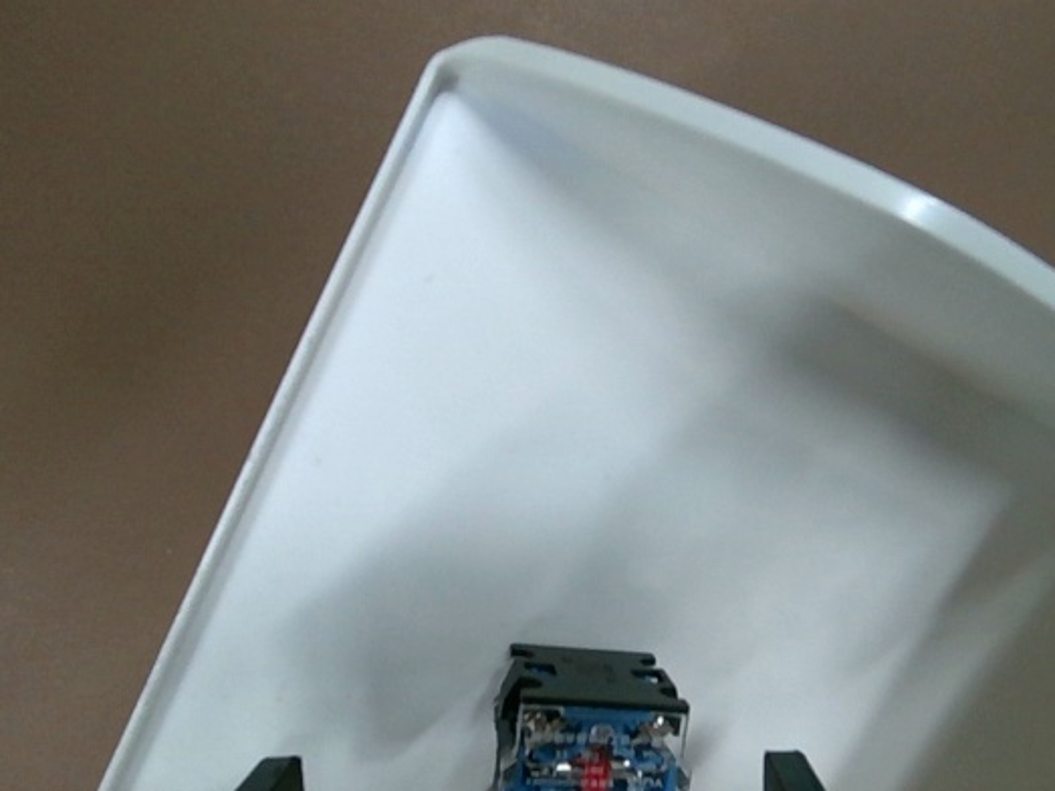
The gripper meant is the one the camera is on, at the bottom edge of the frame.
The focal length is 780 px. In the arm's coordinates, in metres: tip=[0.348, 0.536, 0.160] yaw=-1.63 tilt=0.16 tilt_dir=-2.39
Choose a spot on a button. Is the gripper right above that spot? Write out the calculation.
Button: pixel (594, 773)
Spot straight below the gripper: (534, 767)
Gap right in the picture ≈ 0.012 m
Gap up in the picture ≈ 0.005 m
Picture right, in the arm's axes = (cos(yaw), sin(yaw)) = (cos(-1.63), sin(-1.63)) = (-0.059, -0.998)
Picture up, in the arm's axes = (-sin(yaw), cos(yaw)) = (0.998, -0.059)
Move = gap right × picture right + gap up × picture up = 0.012 × (-0.059, -0.998) + 0.005 × (0.998, -0.059) = (0.004, -0.012) m
Goal = tip + move = (0.348, 0.536) + (0.004, -0.012) = (0.352, 0.524) m
Length of the move = √(0.004² + (-0.012)²) = 0.013 m
Lined up (within 0.02 m)? 0.013 < 0.02, so yes
